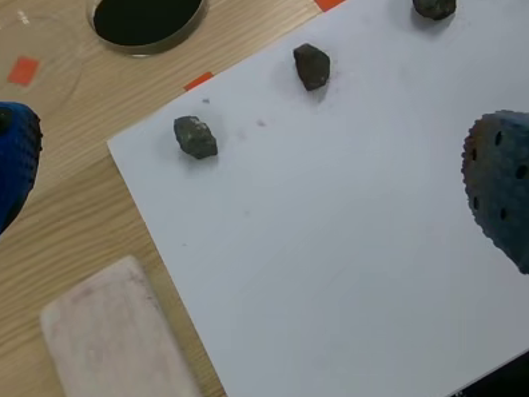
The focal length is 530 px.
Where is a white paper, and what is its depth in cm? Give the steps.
Location: (364, 234)
Opposite edges: (316, 18), (512, 358)
Span in the image = √((512 - 316)² + (358 - 18)²) = 392 px
Physical span ≈ 21.3 cm
Depth = focal length × physical span / span in the image = 530 × 21.3 / 392 = 28.8 cm
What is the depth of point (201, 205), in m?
0.307
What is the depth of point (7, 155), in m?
0.103
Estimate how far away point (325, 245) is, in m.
0.282
